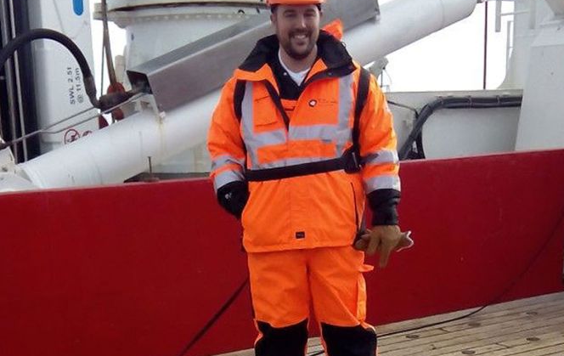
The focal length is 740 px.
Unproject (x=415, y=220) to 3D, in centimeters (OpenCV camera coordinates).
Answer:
(75, 24, 418)

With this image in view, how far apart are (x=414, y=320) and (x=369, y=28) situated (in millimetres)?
1876

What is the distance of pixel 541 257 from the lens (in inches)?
183

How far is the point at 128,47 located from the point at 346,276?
3.31 m

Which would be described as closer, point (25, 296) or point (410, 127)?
point (25, 296)

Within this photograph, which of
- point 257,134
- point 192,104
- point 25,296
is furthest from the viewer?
point 192,104

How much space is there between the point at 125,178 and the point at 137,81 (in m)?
0.55

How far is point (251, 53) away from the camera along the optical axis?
8.74 feet

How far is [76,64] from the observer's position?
15.2 ft

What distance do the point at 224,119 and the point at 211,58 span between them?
157cm

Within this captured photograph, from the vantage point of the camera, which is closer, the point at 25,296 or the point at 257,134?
the point at 257,134

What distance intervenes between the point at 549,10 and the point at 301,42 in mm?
5345

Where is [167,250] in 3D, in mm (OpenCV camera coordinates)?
(-554, 350, 3590)

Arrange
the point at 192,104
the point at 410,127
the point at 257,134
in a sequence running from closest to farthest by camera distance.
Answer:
the point at 257,134 → the point at 192,104 → the point at 410,127

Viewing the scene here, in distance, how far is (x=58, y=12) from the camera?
14.8 feet

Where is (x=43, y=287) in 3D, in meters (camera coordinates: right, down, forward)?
(-1.07, 0.49, 3.32)

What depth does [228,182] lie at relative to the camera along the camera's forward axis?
2.62 metres

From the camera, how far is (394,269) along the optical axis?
13.7 ft

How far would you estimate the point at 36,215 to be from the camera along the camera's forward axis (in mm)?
3281

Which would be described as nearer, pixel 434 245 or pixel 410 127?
pixel 434 245

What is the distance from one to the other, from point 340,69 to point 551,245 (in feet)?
9.05

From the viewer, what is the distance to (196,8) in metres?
4.93

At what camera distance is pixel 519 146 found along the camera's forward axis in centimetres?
648
